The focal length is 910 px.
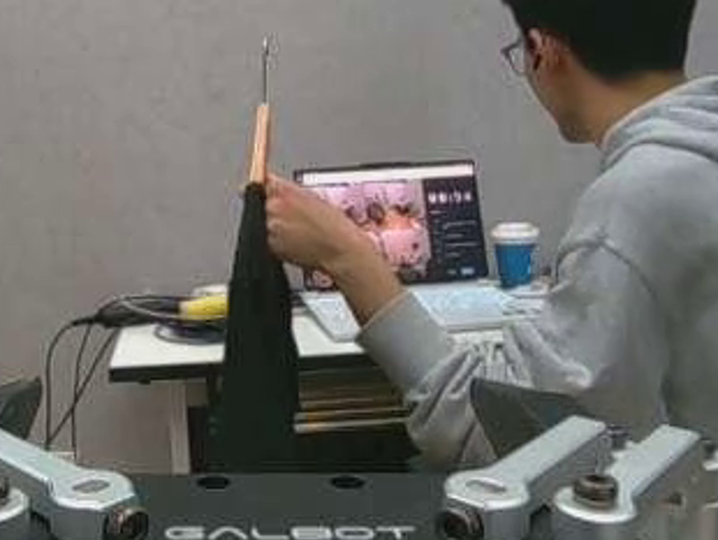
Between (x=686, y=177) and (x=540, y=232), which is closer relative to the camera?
(x=686, y=177)

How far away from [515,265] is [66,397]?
0.921 meters

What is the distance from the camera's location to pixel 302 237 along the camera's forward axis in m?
0.904

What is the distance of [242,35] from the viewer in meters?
1.781

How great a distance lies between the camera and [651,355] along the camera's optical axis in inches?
33.63

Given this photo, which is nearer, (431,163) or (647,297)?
(647,297)

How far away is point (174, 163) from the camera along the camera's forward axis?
1.796 m

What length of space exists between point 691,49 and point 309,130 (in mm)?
789

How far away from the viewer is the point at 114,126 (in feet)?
5.787

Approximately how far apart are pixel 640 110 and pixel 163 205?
1094mm

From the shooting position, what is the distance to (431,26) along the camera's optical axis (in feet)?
6.044

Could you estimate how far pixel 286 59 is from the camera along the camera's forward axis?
177.4 centimetres

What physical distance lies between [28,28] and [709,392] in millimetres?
1396

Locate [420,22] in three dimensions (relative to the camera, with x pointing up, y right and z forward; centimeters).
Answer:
(50.0, 12.3, 183.7)

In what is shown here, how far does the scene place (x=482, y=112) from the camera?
188.6cm

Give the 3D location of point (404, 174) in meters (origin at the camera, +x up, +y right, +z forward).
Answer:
(0.177, 0.081, 1.709)

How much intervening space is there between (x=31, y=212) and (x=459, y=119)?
88.7 cm

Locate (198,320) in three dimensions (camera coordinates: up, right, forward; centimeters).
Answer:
(-8.4, -26.6, 150.4)

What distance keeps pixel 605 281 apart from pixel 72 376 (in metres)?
1.277

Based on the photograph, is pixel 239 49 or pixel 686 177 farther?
pixel 239 49

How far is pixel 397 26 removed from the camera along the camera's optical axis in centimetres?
183.0
